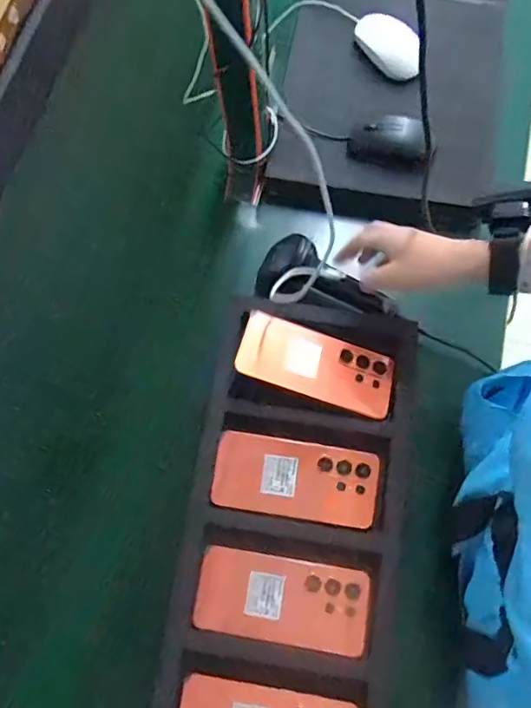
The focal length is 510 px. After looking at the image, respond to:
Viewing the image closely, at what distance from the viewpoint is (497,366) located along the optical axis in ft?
1.998

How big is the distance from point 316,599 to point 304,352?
0.250m

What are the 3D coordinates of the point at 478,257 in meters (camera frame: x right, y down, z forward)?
(0.198, -0.090, 0.477)

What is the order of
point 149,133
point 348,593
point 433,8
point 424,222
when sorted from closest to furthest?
point 348,593
point 149,133
point 424,222
point 433,8

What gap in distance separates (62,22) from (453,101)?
615mm

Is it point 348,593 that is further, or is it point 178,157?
point 178,157

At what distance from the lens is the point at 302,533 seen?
527 millimetres

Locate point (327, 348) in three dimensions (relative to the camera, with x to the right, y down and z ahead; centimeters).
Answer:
(6.8, -0.6, 56.6)

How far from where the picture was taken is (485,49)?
79.0 cm

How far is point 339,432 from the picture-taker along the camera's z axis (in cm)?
54.6

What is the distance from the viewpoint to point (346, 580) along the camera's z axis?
512mm

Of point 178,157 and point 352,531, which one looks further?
point 178,157

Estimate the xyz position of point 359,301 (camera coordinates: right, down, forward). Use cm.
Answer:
(11.2, -6.2, 61.1)

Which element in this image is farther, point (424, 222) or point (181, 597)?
point (424, 222)

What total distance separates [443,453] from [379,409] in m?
0.078

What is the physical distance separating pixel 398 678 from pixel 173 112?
636 mm

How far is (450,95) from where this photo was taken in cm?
84.8

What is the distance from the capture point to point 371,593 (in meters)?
0.509

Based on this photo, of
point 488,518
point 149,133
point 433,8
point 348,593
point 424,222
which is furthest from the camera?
point 433,8

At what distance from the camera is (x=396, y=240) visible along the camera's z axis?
1.654ft

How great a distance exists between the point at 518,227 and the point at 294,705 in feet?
1.588

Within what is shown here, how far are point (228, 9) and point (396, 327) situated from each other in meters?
0.371

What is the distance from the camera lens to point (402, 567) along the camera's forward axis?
1.688 feet
